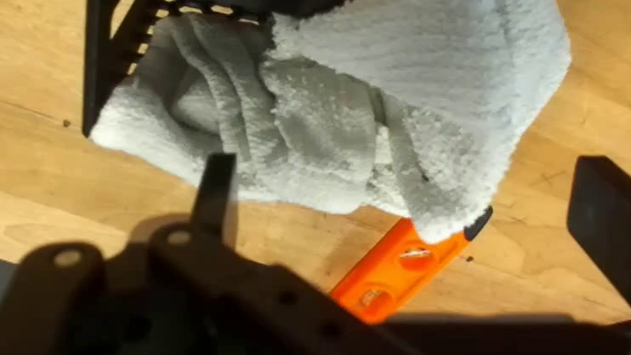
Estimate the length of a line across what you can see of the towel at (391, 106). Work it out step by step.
True span ~ 14.1 cm
Edge pixels: (157, 167), (571, 60)
Apparent span = sqrt((571 - 157)**2 + (167 - 60)**2) = 428 px
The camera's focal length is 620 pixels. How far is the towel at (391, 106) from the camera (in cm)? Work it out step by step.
Distance from the camera = focal length * true span / apparent span = 620 * 14.1 / 428 = 20.4 cm
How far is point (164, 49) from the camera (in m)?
0.24
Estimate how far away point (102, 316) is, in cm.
10.8
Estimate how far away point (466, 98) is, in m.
0.17
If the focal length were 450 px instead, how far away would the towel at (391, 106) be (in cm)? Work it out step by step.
Distance from the camera = focal length * true span / apparent span = 450 * 14.1 / 428 = 14.8 cm
